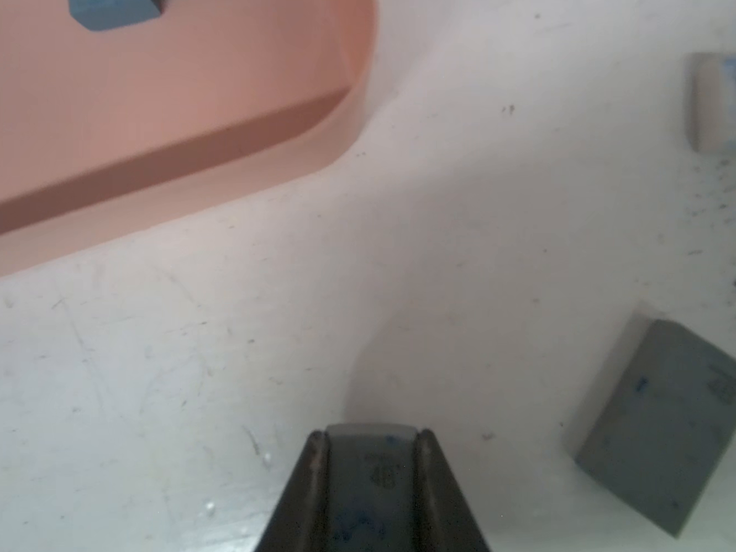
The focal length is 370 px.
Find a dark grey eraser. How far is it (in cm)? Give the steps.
Location: (652, 450)
Opposite edges: (624, 501), (713, 345)
Size in pixels = √((713 − 624)² + (501 − 345)²) = 180 px
True size ≈ 4.4 cm
Depth = focal length × true size ÷ size in pixels = 370 × 4.4 ÷ 180 = 9.0 cm
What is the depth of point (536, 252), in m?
0.111
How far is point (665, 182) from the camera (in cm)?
11.0
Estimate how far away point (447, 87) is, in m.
0.117
